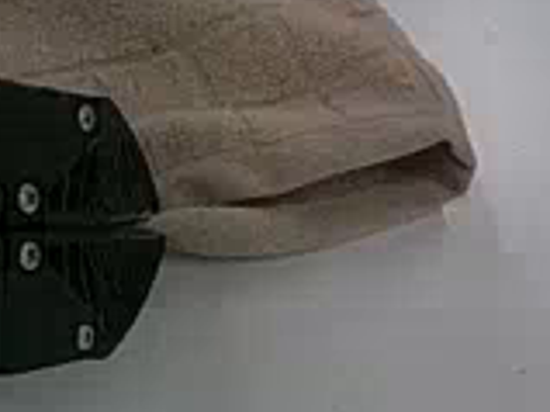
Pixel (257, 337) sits 21 centimetres from the camera.
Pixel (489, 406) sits 21 centimetres from the camera.
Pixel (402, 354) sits 21 centimetres from the camera.
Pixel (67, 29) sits 25 centimetres from the camera.
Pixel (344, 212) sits 23 centimetres from the camera.
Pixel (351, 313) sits 22 centimetres from the camera.
